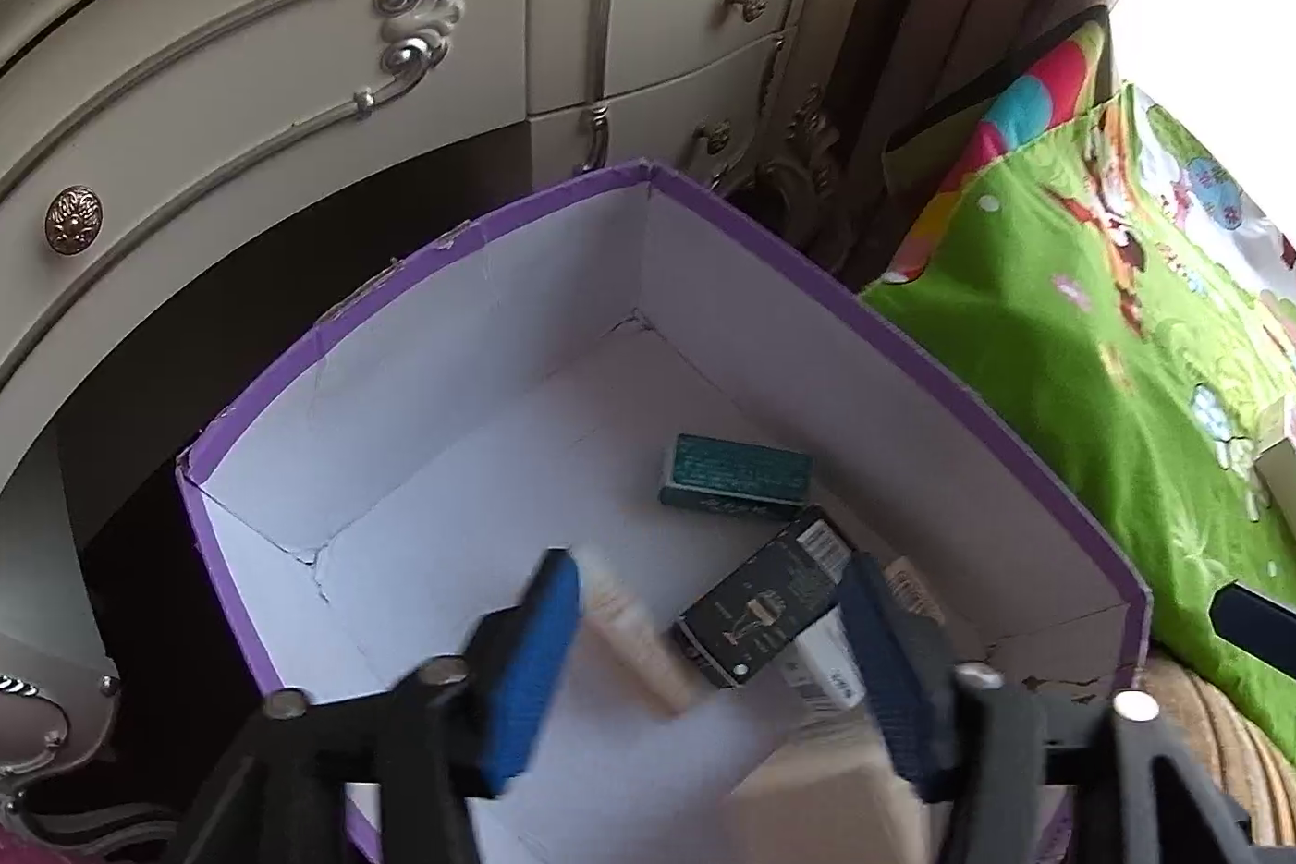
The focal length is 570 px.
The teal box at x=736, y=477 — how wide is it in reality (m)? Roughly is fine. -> 0.03 m
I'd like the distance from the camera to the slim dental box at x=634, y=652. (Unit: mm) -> 220 mm
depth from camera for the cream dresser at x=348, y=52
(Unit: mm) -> 166 mm
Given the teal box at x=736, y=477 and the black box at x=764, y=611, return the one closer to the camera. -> The black box
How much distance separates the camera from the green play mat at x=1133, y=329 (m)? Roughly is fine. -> 0.27 m
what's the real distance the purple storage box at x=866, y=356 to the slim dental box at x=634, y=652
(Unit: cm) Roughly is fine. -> 15 cm
